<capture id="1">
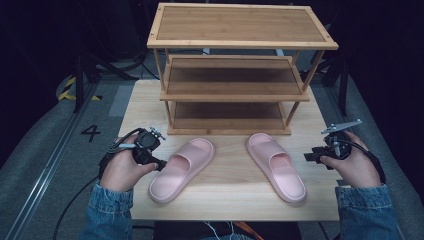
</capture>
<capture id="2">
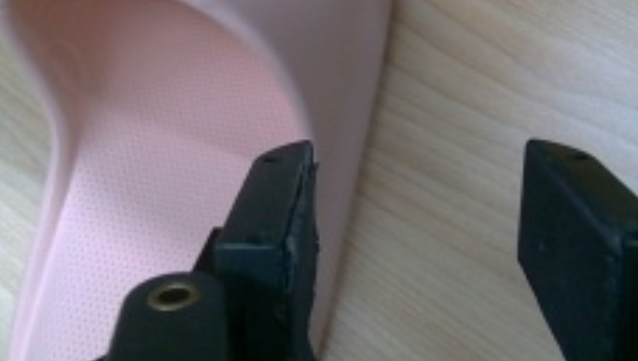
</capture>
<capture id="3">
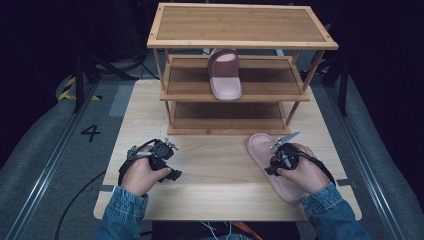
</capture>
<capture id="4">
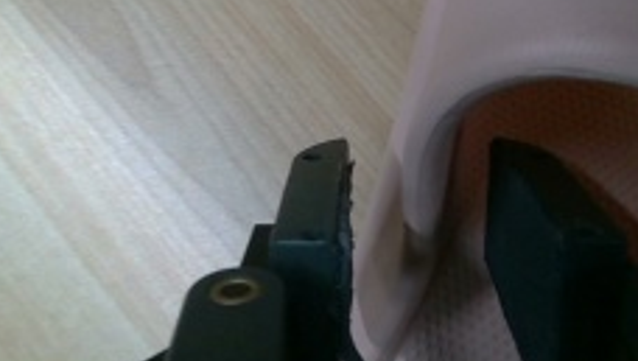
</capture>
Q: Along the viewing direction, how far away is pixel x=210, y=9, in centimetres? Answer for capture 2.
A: About 14.0 centimetres.
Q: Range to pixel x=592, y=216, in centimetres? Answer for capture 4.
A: About 7.2 centimetres.
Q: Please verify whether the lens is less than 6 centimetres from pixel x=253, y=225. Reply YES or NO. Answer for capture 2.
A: NO.
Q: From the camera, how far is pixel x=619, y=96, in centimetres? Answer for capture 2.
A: About 19.8 centimetres.
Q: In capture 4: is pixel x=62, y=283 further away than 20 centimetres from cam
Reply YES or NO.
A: NO.
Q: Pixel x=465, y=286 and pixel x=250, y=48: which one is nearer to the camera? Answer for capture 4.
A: Pixel x=465, y=286.
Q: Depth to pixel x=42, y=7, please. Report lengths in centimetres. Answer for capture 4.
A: About 15.8 centimetres.
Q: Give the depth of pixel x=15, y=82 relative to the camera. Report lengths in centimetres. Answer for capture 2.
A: About 23.2 centimetres.
